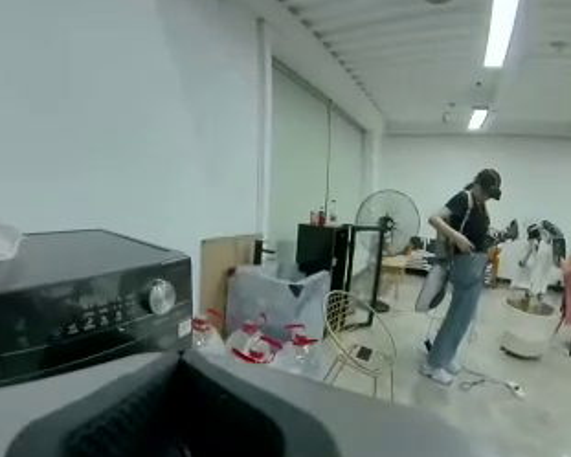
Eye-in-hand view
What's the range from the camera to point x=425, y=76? 3.58m
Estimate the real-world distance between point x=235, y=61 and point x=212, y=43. 0.26m
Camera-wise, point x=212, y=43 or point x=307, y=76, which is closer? point x=212, y=43
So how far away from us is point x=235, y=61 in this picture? 1.79m
